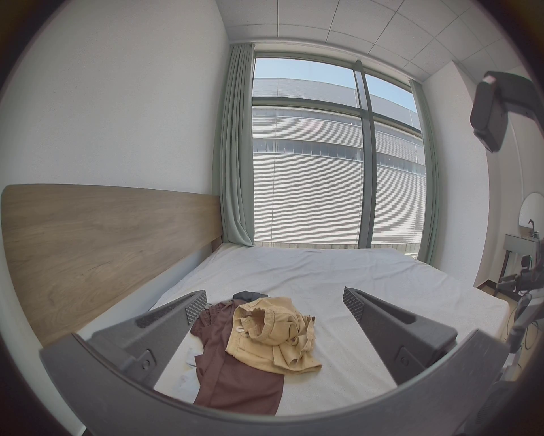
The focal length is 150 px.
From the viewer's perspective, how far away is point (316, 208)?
5.084ft

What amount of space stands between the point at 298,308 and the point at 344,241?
1274 millimetres

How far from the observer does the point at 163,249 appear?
23.70 inches

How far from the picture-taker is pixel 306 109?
1.456 meters

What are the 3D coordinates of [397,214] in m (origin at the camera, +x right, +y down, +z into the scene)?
(1.541, -0.047, 1.452)

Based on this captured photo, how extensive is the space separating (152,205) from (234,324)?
1.929 feet

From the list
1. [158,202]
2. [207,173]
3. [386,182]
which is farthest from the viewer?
[386,182]

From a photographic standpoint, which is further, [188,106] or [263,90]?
[263,90]

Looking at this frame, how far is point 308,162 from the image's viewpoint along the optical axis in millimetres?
1504

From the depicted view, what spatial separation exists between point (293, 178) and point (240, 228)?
74.7cm

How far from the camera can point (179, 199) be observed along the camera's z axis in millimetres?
753

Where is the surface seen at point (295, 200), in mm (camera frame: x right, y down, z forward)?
(253, -185, 1532)

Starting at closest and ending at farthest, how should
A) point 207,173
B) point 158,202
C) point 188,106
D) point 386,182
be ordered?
point 158,202, point 188,106, point 207,173, point 386,182

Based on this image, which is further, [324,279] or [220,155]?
[220,155]

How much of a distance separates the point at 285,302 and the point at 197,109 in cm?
137.8

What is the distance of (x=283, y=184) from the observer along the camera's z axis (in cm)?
151.4

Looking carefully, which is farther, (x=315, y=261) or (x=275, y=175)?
(x=275, y=175)

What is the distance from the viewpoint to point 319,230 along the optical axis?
1.572m

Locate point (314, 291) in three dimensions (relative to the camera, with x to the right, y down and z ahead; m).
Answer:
(0.228, 0.385, 0.706)

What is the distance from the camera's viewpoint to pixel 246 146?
1.314 meters

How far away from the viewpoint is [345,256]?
121.6cm

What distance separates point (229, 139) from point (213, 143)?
0.579 feet

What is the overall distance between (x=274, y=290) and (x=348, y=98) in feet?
7.535
